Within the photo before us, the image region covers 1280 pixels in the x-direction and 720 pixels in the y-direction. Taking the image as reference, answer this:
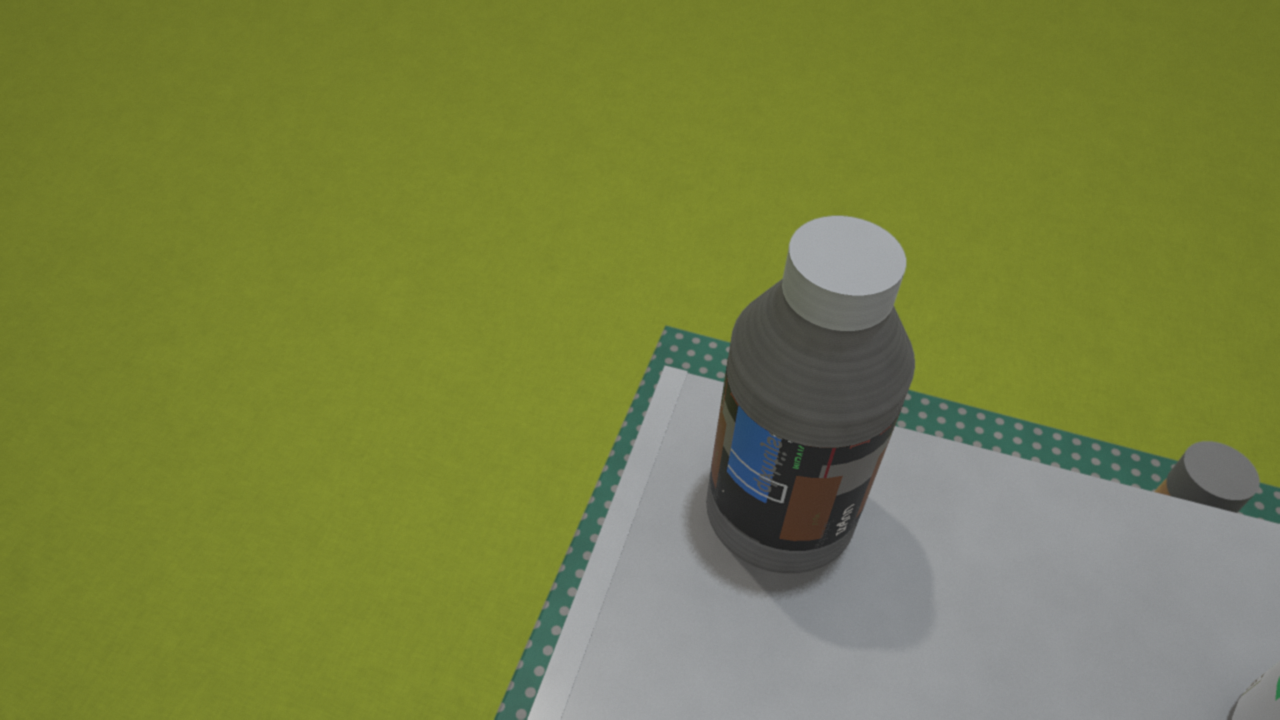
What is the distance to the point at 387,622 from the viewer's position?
1.317 meters

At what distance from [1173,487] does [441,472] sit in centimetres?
119.3

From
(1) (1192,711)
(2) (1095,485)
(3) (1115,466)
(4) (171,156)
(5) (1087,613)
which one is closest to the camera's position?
(1) (1192,711)

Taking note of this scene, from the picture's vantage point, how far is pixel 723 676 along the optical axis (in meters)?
0.299

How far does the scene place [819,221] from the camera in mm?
259

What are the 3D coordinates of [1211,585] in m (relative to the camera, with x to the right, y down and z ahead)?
(0.192, 0.076, 0.326)

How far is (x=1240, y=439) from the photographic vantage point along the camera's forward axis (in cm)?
157.4

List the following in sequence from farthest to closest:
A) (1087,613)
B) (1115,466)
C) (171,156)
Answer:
(171,156) > (1115,466) > (1087,613)

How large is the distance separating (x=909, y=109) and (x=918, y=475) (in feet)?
6.442

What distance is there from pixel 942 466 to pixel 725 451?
3.96 inches

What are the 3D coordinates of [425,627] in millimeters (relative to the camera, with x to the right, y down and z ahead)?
(-290, 362, 1314)

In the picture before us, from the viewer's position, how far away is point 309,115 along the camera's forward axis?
2.065m

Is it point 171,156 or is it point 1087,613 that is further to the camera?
point 171,156

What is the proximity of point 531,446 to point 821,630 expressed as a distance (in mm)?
1229

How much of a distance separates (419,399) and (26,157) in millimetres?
1053

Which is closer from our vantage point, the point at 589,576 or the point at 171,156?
the point at 589,576

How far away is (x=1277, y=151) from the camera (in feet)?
6.883

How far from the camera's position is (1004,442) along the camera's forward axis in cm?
70.5

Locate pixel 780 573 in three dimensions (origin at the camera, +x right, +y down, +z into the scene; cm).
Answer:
(4.7, 7.1, 32.3)

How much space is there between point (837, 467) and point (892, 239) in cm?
6.7

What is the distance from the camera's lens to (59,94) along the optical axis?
208.4 cm

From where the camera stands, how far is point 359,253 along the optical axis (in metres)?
1.791

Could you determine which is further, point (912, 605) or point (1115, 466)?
point (1115, 466)
